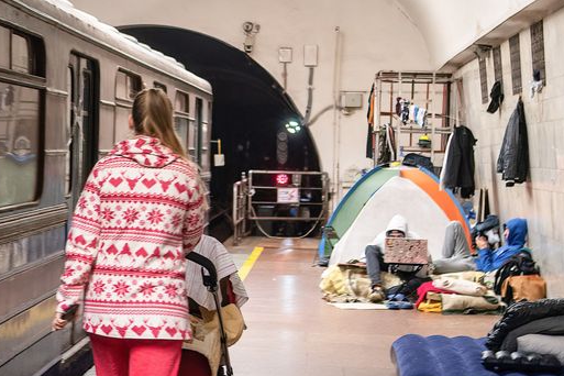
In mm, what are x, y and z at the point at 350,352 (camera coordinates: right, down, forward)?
(571, 1391, 10025)

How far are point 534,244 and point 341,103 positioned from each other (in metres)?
9.46

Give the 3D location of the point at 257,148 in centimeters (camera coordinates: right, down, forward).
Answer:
(-48, -76, 2315)

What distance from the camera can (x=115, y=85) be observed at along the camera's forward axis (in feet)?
31.8

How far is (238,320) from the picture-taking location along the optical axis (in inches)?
229

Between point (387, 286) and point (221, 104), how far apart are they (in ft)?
34.2

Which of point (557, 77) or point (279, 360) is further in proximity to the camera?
point (557, 77)

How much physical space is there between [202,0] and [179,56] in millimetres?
1452

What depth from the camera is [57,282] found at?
302 inches

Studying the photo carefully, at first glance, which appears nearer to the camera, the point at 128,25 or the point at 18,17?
the point at 18,17

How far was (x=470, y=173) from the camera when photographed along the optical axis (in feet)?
55.2

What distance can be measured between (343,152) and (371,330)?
11.2 m

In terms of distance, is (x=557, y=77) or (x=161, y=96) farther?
(x=557, y=77)

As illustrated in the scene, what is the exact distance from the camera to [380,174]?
16.9 metres

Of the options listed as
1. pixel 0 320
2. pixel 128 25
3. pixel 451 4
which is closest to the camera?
pixel 0 320

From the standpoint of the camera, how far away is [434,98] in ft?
67.9

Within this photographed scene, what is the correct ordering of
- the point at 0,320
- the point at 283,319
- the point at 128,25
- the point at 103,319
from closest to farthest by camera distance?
the point at 103,319, the point at 0,320, the point at 283,319, the point at 128,25

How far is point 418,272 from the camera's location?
543 inches

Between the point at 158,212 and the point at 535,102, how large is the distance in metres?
8.68

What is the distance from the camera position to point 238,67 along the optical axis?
22.5 metres

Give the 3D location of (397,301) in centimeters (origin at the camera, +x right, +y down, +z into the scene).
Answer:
(126, 126, 1313)

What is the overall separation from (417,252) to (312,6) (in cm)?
929

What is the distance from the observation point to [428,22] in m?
19.6
